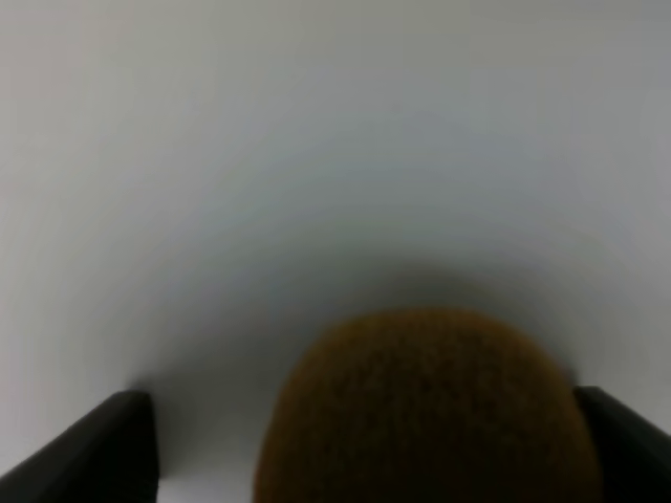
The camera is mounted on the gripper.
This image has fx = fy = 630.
- Judging by depth only, is the kiwi at pixel x=419, y=419 nearer to the viewer than the spot at pixel x=574, y=200? Write 1 for yes and 0 for no.
= 1
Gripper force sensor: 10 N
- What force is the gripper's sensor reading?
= 10 N
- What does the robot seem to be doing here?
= It seems to be grasping, or about to grasp, a rounded brown object.
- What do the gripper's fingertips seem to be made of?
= They look like dark plastic or rubber, though the blur makes it hard to be sure.
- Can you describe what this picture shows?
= A blurry close-up shows a rounded brown object between two dark gripper fingers, against a plain pale grey surface.
